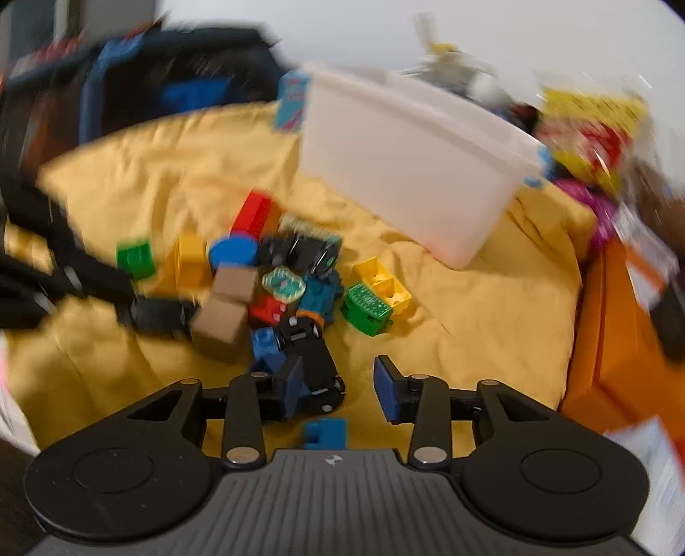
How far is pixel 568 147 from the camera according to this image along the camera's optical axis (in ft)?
1.445

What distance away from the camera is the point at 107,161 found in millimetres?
326

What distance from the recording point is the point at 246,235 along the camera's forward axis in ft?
0.847

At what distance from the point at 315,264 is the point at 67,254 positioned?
0.176 meters

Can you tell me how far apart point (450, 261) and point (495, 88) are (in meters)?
0.527

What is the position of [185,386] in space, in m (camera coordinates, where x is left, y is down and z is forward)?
(0.045, 0.029, 0.083)

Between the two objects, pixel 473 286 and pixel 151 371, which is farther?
pixel 473 286

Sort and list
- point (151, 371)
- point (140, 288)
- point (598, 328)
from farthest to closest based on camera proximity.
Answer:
point (598, 328) > point (140, 288) > point (151, 371)

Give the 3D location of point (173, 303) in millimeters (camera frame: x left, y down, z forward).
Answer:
(109, 9, 191)

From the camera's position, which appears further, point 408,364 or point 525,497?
point 408,364

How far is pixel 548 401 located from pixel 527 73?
28.84 inches

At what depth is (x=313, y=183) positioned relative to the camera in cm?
37.2

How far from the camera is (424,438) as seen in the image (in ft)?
0.208

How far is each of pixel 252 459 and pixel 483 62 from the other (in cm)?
80.8

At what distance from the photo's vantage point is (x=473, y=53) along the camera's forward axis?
59.5cm

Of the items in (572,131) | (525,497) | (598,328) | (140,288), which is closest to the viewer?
(525,497)

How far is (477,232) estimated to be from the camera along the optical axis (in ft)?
0.921

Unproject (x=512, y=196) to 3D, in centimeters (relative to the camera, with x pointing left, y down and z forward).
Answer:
(-15.4, -8.3, 24.7)

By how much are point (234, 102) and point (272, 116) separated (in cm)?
38.4

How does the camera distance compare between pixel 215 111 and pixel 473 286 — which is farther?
pixel 215 111

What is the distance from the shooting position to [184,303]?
0.196 m

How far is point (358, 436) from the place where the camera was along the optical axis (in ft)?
0.600

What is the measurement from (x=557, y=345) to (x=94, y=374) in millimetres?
392
